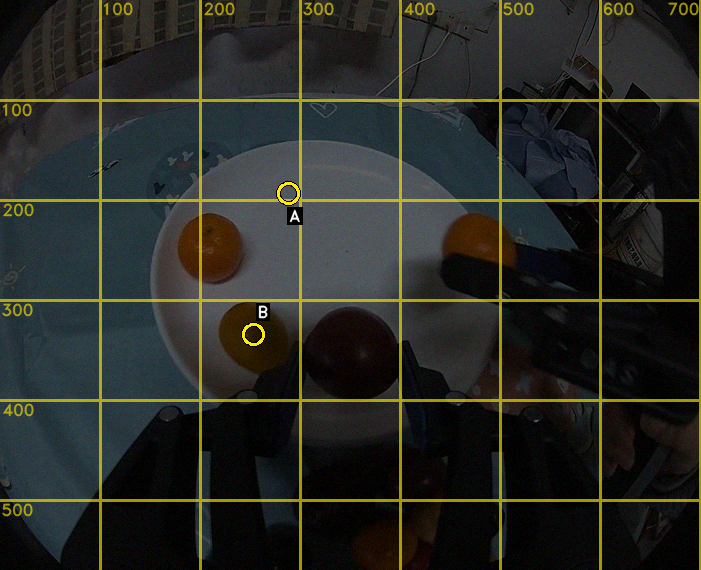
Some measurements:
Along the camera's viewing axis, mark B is 13 cm out.
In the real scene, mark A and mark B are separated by 14 cm, point to point.
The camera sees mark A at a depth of 23 cm.
